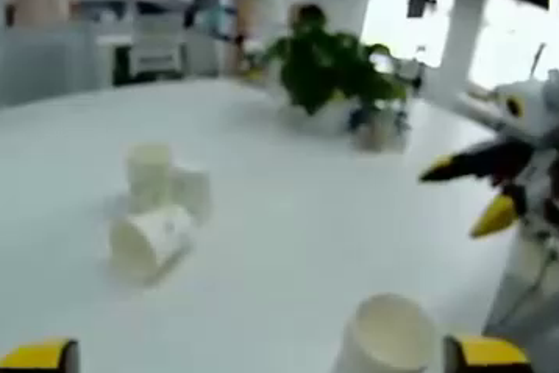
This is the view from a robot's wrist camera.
Q1. Would pushing the paper cup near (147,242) away from the plant send it rightward in this image?
A1. No

Q2. In the camera view, does sliding the paper cup away from the plant mean moving it right or left?
A2. Left

Q3. With one ping from a sonar on the camera, would it pick up the echo off the plant after the one off the paper cup?
A3. Yes

Q4. If a lamp at the camera lit two equally pale objects, which would get more light, the plant or the paper cup?
A4. The paper cup

